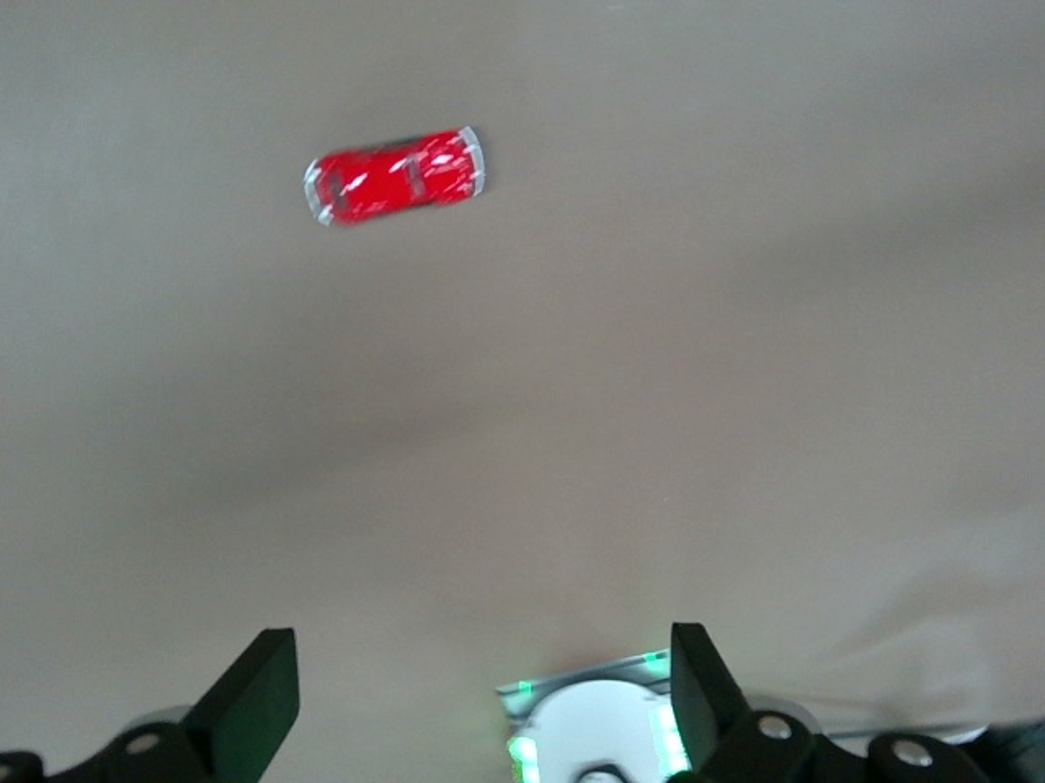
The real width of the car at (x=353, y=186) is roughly 0.04 m.
